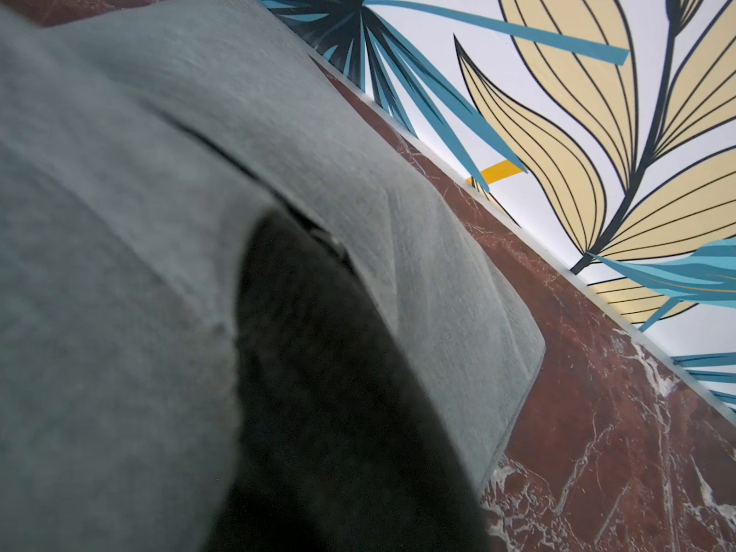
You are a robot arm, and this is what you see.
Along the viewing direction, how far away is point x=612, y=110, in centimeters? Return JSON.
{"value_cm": 25.7}
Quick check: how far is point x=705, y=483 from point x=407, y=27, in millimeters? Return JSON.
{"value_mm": 517}
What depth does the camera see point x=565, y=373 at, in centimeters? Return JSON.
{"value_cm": 30.1}
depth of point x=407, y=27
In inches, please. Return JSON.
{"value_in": 11.3}
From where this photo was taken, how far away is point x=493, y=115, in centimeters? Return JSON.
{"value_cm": 30.3}
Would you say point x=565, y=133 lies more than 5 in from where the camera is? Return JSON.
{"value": true}
